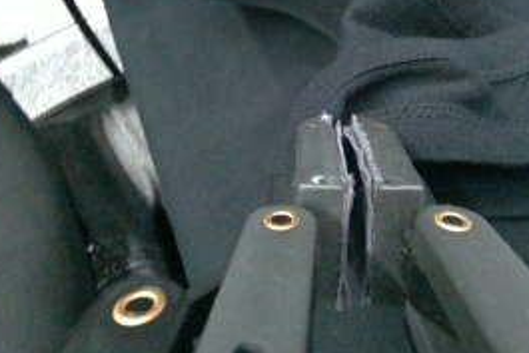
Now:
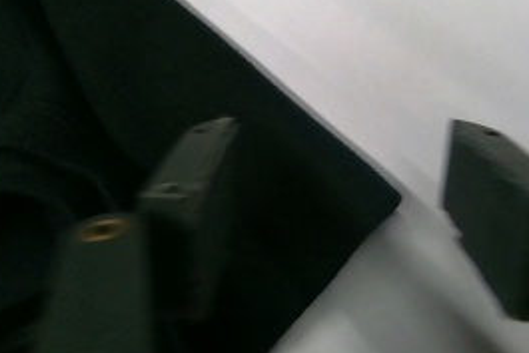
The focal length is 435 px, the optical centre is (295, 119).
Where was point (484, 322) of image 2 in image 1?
out of view
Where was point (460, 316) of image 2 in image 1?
out of view
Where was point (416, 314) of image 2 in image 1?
out of view
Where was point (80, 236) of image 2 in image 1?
on the gripper
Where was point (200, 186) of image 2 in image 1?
on the gripper
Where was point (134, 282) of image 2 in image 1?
on the gripper
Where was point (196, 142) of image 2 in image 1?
on the gripper
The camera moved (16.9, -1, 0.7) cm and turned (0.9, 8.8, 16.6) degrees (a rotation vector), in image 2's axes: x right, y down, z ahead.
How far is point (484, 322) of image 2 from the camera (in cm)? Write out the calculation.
In image 1: out of view, so can't triangulate
Depth ≈ 10.2 cm
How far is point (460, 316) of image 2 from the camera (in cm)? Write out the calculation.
In image 1: out of view, so can't triangulate
Depth ≈ 10.4 cm
